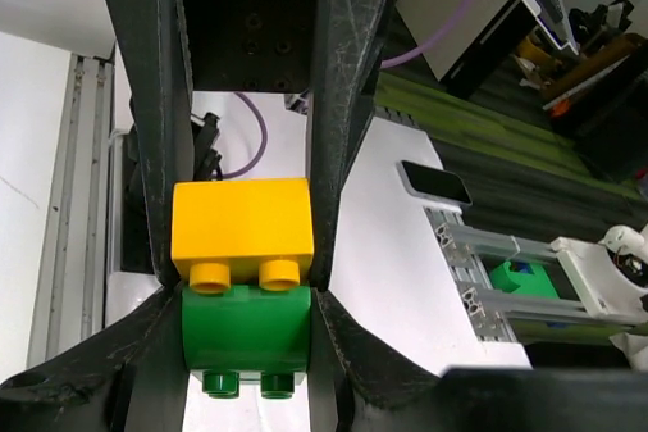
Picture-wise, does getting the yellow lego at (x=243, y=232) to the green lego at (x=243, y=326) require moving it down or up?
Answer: Down
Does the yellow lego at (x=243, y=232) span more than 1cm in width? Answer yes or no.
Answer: Yes
